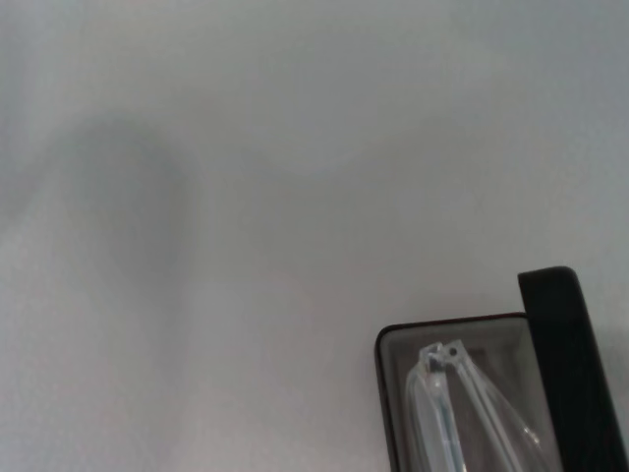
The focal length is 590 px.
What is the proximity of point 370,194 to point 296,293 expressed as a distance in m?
0.060

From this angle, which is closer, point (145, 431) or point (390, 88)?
point (145, 431)

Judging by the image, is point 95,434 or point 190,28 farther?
point 190,28

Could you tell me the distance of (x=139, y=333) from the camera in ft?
0.853

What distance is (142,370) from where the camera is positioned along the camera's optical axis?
0.835 feet

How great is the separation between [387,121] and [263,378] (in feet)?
0.454

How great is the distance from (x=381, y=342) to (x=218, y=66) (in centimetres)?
16.7

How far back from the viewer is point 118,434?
246 mm

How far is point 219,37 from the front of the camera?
31.8cm

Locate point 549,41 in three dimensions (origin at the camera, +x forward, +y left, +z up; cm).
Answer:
(31.5, -11.9, 10.3)

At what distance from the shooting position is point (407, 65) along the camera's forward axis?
12.21 inches

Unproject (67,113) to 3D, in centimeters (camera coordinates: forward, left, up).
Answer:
(30.1, 12.7, 6.2)

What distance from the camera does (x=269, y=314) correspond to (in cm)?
26.2

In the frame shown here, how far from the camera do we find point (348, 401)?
0.247 metres

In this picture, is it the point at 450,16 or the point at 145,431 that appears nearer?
the point at 145,431

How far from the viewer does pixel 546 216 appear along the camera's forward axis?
0.276 metres

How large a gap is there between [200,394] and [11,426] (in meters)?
0.078

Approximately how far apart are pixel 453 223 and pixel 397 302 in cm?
4.7

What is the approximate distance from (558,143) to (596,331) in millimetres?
93

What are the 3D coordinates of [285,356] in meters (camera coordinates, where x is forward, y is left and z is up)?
(0.255, 0.015, -0.051)

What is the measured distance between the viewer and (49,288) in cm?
26.8
